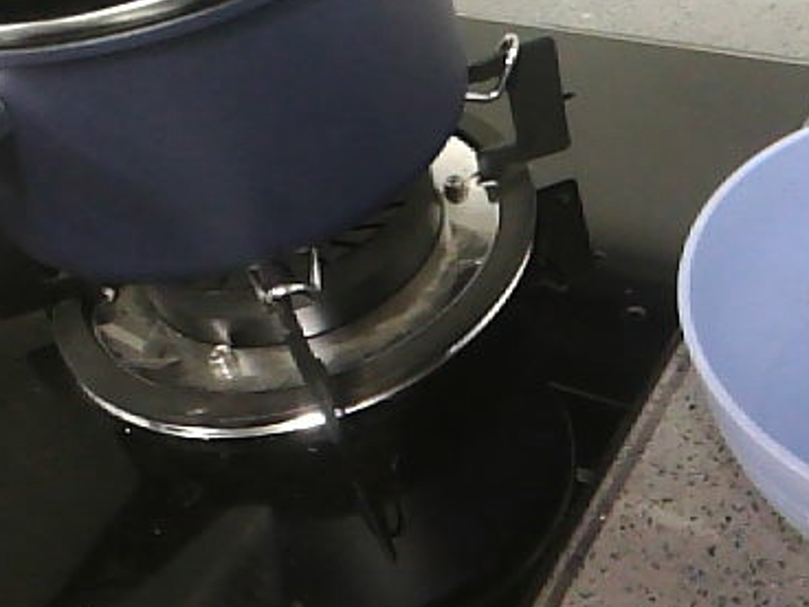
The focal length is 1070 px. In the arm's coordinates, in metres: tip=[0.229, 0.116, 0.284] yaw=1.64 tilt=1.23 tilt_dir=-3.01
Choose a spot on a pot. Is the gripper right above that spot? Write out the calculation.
Pot: at (185, 58)
Spot straight below the gripper: below the picture
Offset right in the picture: about -0.090 m
Offset up in the picture: about 0.165 m
Picture right, in the arm's axes = (cos(yaw), sin(yaw)) = (cos(1.64), sin(1.64)) = (-0.069, 0.998)
Picture up, in the arm's axes = (-sin(yaw), cos(yaw)) = (-0.998, -0.069)
Move = offset right * picture right + offset up * picture up = -0.090 * (-0.069, 0.998) + 0.165 * (-0.998, -0.069) = (-0.158, -0.101) m
Target = tip + move = (0.229, 0.116) + (-0.158, -0.101) = (0.071, 0.015) m
Length of the move = sqrt((-0.158)^2 + (-0.101)^2) = 0.188 m
Lined up (within 0.02 m)? 0.188 >= 0.02, so no
